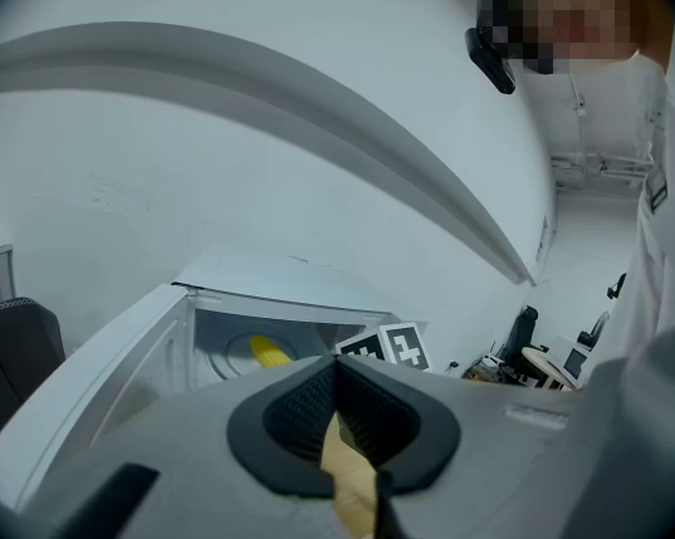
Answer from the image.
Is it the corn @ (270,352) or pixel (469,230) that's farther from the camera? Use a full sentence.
Of the corn @ (270,352) and pixel (469,230), the one sitting further away is pixel (469,230).
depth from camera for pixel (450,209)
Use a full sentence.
From where the picture was taken, pixel (450,209) is about 91.4 centimetres away.
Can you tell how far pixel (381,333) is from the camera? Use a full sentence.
The distance between the camera and pixel (381,333) comes out to 18.5 centimetres.
